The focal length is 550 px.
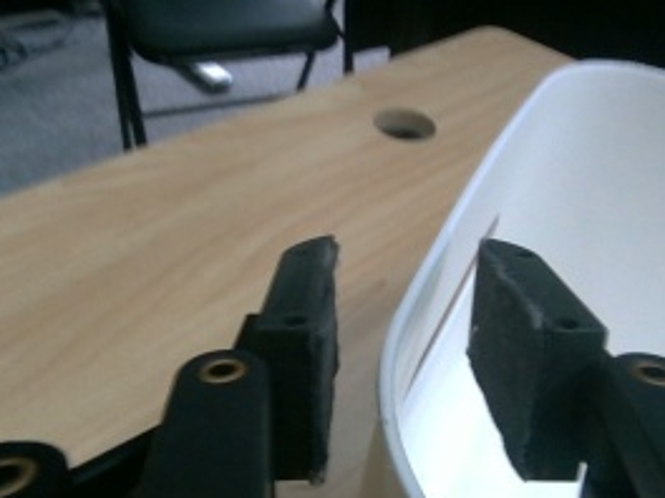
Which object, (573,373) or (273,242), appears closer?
(573,373)

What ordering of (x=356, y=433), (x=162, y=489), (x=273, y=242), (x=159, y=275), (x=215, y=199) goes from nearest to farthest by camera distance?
(x=162, y=489) < (x=356, y=433) < (x=159, y=275) < (x=273, y=242) < (x=215, y=199)

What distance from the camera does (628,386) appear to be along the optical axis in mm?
64

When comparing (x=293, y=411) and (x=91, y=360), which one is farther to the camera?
(x=91, y=360)

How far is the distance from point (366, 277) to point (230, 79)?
1508 mm

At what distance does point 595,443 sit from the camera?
70mm

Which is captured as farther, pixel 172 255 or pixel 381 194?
pixel 381 194

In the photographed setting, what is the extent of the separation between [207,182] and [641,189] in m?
0.250

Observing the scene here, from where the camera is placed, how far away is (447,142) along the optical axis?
1.367 feet

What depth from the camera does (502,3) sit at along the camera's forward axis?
1103 millimetres

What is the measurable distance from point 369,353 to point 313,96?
25.7 centimetres

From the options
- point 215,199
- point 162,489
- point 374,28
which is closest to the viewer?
point 162,489

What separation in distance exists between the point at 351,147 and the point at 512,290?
326 mm

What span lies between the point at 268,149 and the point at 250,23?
0.677 m

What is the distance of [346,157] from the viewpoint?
0.389 meters

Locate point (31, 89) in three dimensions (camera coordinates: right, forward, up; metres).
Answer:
(-0.854, 1.590, 0.454)

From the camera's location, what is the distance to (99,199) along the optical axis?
33.3 centimetres

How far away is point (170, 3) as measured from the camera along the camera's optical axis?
3.291ft

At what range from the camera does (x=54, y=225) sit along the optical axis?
0.314m

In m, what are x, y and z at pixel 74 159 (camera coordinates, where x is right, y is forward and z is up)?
(-0.631, 1.364, 0.219)

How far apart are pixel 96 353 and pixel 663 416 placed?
0.803 feet

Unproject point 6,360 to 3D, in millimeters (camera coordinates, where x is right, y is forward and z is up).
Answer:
(-146, 247, -50)

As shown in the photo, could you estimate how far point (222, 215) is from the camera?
0.332 m
